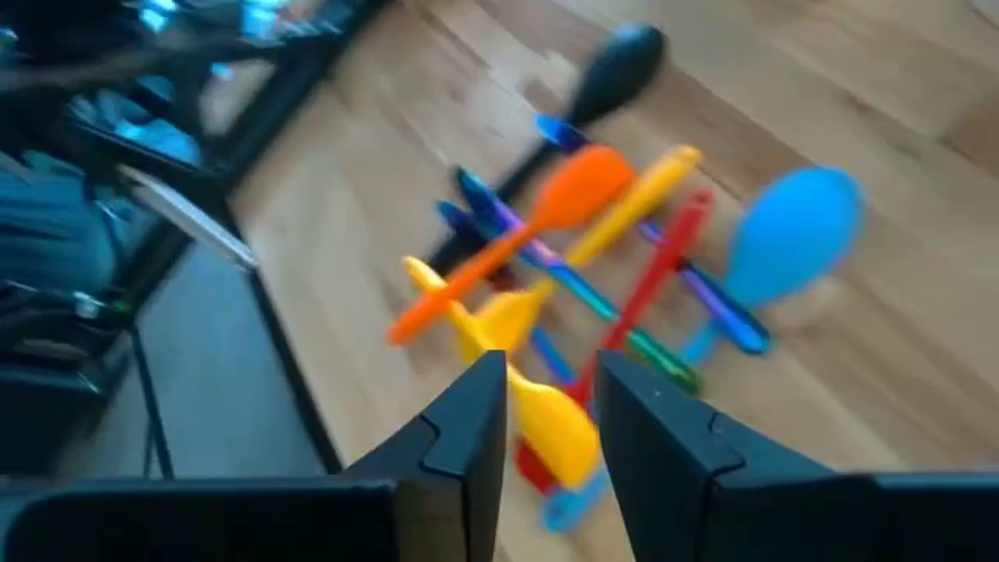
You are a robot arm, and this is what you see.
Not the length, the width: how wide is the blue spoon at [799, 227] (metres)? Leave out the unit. 0.056
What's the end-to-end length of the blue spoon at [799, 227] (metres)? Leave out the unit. 0.094
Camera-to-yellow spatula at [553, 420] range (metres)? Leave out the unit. 0.306
